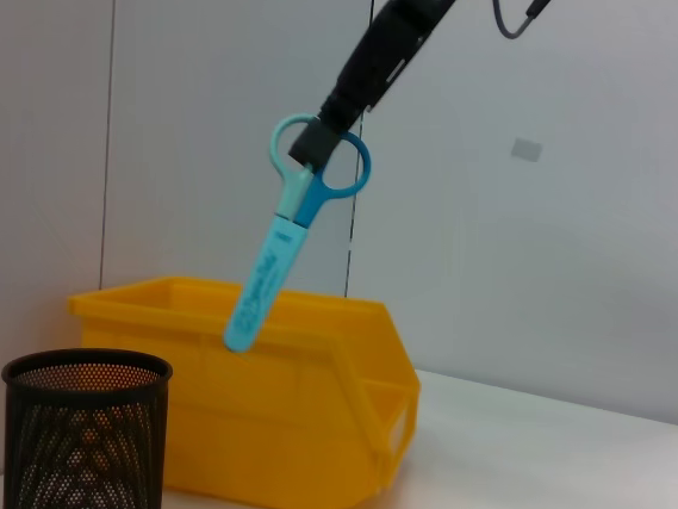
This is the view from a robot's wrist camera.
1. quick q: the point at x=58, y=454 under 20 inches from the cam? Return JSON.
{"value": true}
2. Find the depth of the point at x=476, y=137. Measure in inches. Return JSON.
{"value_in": 32.2}
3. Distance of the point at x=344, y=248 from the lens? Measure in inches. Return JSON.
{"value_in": 35.0}
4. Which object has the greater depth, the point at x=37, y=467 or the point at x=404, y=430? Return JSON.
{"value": "point at x=404, y=430"}
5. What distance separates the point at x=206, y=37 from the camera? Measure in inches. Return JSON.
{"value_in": 24.1}
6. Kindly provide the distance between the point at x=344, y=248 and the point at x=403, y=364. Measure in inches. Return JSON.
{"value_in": 13.9}
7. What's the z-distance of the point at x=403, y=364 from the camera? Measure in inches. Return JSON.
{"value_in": 21.7}
